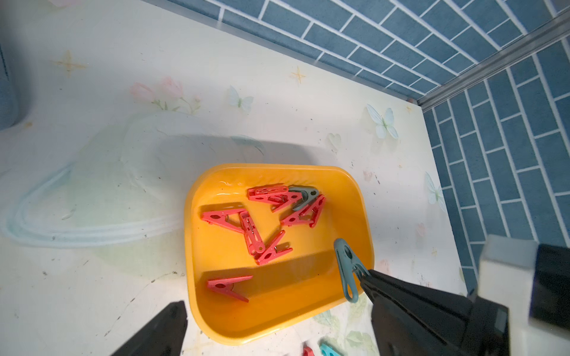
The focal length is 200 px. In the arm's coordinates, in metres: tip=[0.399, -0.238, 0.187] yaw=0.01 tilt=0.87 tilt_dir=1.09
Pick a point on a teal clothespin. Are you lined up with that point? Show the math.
Teal clothespin: pixel (351, 265)
Where the gripper would land, going straight down: (208, 270)
Gap right in the image ≈ 0.143 m
Gap up in the image ≈ 0.006 m
Image right, in the arm's axes = (cos(yaw), sin(yaw)) = (cos(0.01), sin(0.01)) = (1.000, 0.010)
Image up, in the arm's axes = (-sin(yaw), cos(yaw)) = (-0.010, 1.000)
Move = gap right · image right + gap up · image up = 0.143 · (1.000, 0.010) + 0.006 · (-0.010, 1.000) = (0.143, 0.007) m
Goal = tip + move = (0.399, -0.238) + (0.143, 0.007) = (0.542, -0.231) m
Length of the move = √(0.143² + 0.007²) = 0.143 m
Lined up (within 0.02 m)? 0.143 ≥ 0.02, so no
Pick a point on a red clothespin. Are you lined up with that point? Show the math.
Red clothespin: pixel (222, 286)
Where the gripper would land, going straight down: (208, 270)
Gap right in the image ≈ 0.017 m
Gap up in the image ≈ -0.017 m
Image right, in the arm's axes = (cos(yaw), sin(yaw)) = (cos(0.01), sin(0.01)) = (1.000, 0.010)
Image up, in the arm's axes = (-sin(yaw), cos(yaw)) = (-0.010, 1.000)
Move = gap right · image right + gap up · image up = 0.017 · (1.000, 0.010) + (-0.017) · (-0.010, 1.000) = (0.017, -0.017) m
Goal = tip + move = (0.399, -0.238) + (0.017, -0.017) = (0.416, -0.255) m
Length of the move = √(0.017² + (-0.017)²) = 0.024 m
Lined up (within 0.02 m)? 0.024 ≥ 0.02, so no
